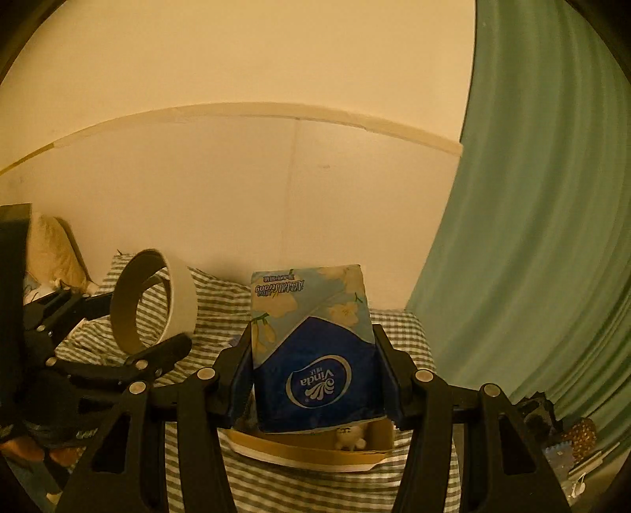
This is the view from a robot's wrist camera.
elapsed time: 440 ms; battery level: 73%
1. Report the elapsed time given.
440 ms
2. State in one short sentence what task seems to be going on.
A gripper is holding a pack of tissues over an open box, seemingly to put it in or take it out.
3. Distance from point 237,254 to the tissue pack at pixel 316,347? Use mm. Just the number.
493
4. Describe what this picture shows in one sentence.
Black gripper jaws hold a blue Vinda pack above an open box on a checked cloth, with a pale roll held at the left, a plain wall behind and a green curtain on the right.
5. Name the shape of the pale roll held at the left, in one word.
Ring
